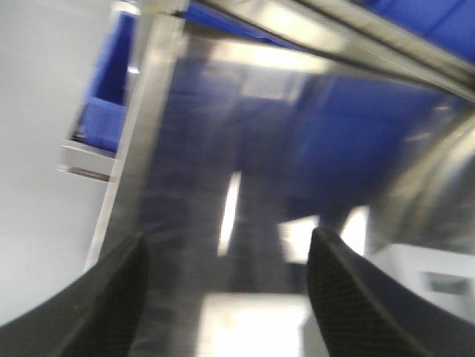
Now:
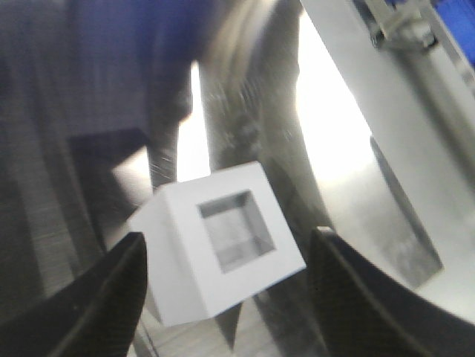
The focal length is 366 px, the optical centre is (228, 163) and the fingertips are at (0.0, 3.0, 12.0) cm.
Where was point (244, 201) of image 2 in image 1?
[461, 289]
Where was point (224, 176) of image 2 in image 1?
[450, 257]
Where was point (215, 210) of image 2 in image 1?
[435, 288]
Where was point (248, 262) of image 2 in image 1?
out of view
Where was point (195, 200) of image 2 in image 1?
[424, 266]
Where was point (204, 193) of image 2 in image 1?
[431, 264]
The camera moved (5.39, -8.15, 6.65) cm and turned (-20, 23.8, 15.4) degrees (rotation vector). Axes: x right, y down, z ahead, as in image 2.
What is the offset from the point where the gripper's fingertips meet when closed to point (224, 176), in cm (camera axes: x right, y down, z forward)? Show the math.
Same point in image 1: (450, 257)
Lens distortion: small
Without the rotation = (450, 257) rotated by (20, -23.8, -15.4) degrees = (274, 88)
Parallax in y = 88 - 176 = -88 px
Pixels from centre = 88 - 163 = -75 px
Depth = (focal length * move down - pixels from centre * move ahead) / parallax = (366 * (-8.15) - (-75) * 6.65) / (-88) = (-2982.9 - (-498.75)) / (-88) = -2484.15 / (-88) = 28.2 cm
Right of the camera = (x - centre x) * depth / focal length = (224 - 228) * 28.2 / 366 = -0.3 cm
Down from the camera = (y - centre y) * depth / focal length = (176 - 163) * 28.2 / 366 = 1.0 cm
From the fingertips = (right, down, depth) - fingertips = (-0.3, 1.0, 28.2) - (0.0, 3.0, 12.0) = (-0.3, -2.0, 16.2) cm
If I closed now, would that point be between the fingertips? no
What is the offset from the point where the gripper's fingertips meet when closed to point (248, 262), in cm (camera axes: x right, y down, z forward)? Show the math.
Same point in image 1: out of view, so can't triangulate
Depth ~ 25.3 cm
Right of the camera = (x - centre x) * depth / focal length = (248 - 228) * 25.3 / 366 = 1.4 cm
Down from the camera = (y - centre y) * depth / focal length = (262 - 163) * 25.3 / 366 = 6.8 cm
From the fingertips = (right, down, depth) - fingertips = (1.4, 6.8, 25.3) - (0.0, 3.0, 12.0) = (1.4, 3.8, 13.3) cm
If I closed now, would that point be between the fingertips? no
